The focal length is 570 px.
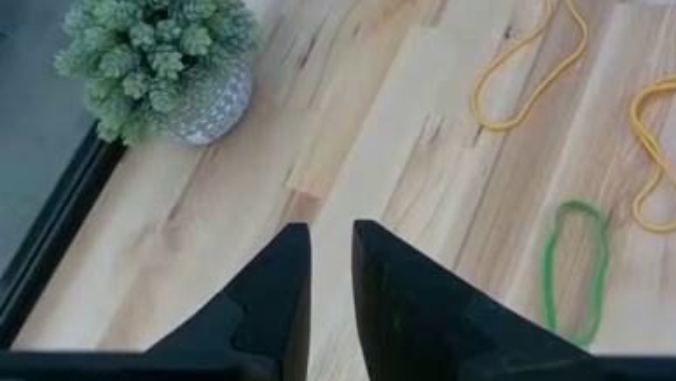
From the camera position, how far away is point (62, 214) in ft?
1.598

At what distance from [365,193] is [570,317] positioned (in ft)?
0.461

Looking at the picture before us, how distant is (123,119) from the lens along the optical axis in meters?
0.386

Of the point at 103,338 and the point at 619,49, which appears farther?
the point at 103,338

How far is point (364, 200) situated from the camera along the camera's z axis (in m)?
0.377

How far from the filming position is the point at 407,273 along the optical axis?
0.083 meters

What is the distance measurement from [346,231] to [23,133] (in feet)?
7.349

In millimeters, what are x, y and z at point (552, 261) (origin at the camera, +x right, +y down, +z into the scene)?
(112, 36, 312)

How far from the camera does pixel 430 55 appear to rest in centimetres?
40.3

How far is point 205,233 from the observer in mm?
425

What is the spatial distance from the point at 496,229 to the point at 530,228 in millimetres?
18

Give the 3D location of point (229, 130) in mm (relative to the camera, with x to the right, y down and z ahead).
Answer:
(-90, -50, 460)

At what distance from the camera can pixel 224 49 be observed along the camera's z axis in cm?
39.4

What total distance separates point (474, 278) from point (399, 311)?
0.257 meters

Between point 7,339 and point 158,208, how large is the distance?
0.174 m

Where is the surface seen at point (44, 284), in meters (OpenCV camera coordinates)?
(-0.257, 0.082, 0.479)

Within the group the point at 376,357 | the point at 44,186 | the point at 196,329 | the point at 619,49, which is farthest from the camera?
the point at 44,186

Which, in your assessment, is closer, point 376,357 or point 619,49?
point 376,357

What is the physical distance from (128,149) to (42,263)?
0.124 metres

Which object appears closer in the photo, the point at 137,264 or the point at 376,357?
the point at 376,357

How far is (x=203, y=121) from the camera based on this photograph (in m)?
0.422

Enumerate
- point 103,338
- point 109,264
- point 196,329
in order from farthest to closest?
point 109,264
point 103,338
point 196,329

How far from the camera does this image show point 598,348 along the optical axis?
0.287 metres
